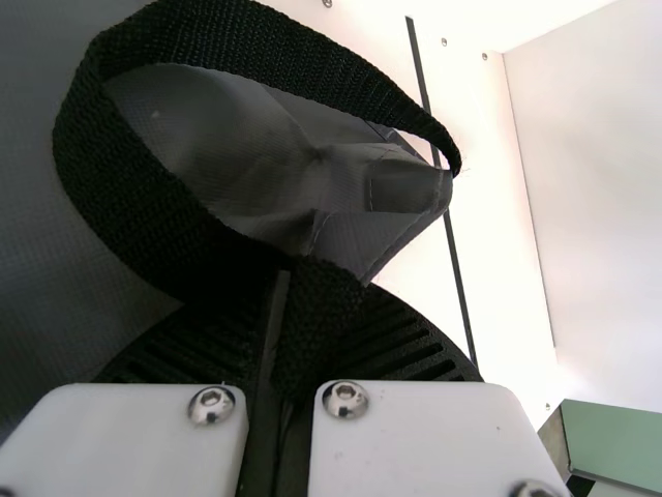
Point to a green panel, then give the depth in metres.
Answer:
(622, 440), 2.209 metres

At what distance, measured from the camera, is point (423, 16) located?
0.603 meters

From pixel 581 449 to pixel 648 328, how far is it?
2209mm

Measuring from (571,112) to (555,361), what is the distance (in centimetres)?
47.8

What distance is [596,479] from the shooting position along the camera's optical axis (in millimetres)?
2332

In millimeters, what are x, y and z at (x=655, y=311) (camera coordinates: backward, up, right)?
(-676, -116, 548)

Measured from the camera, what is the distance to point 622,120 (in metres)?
0.674

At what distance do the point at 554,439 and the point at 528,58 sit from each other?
2.328 metres

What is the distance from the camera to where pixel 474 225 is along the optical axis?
64.3 cm

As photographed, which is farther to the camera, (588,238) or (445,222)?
(588,238)

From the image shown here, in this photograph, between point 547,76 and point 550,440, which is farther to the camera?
point 550,440

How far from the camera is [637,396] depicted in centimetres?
71.5

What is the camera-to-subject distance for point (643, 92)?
64.9 centimetres

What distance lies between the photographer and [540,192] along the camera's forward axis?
2.567ft

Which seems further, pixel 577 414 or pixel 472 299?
pixel 577 414

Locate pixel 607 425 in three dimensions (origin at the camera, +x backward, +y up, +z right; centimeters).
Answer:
(-225.0, -102.9, 155.8)

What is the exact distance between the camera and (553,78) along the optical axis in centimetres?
74.1

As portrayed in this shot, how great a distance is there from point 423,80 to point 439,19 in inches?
4.34
